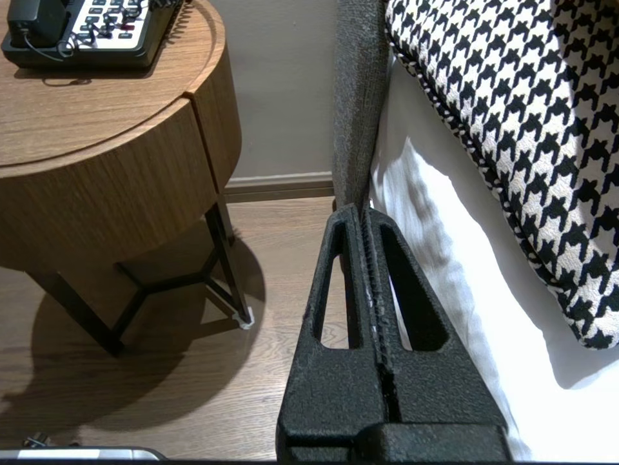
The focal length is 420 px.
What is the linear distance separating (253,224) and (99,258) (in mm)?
562

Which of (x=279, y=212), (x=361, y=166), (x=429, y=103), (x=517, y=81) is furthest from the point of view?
(x=279, y=212)

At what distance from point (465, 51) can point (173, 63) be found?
328mm

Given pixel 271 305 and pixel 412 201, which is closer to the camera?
pixel 412 201

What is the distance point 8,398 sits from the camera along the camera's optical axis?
2.621ft

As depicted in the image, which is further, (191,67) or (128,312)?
(128,312)

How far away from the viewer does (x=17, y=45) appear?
1.480 feet

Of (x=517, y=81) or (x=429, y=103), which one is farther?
(x=429, y=103)

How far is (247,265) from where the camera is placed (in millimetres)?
974

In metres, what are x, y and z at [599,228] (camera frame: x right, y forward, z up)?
(0.165, 0.233, 0.002)

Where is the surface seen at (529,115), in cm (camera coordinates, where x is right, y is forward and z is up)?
(14.4, 26.8, 7.6)

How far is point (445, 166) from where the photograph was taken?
0.37m

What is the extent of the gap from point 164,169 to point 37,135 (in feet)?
0.41

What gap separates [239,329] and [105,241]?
0.44 meters

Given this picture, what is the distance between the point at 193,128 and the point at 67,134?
0.13m

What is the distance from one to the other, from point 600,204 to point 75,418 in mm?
890

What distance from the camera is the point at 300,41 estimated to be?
0.82 meters

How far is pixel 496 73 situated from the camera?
29.3 centimetres

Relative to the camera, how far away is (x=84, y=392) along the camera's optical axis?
2.638ft

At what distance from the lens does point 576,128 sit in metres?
0.25

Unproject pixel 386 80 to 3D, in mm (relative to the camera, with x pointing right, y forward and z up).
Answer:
(103, 554, 203)

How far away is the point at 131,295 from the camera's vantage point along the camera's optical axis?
3.031 feet

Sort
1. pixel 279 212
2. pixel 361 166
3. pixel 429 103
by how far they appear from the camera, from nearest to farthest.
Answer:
pixel 429 103, pixel 361 166, pixel 279 212
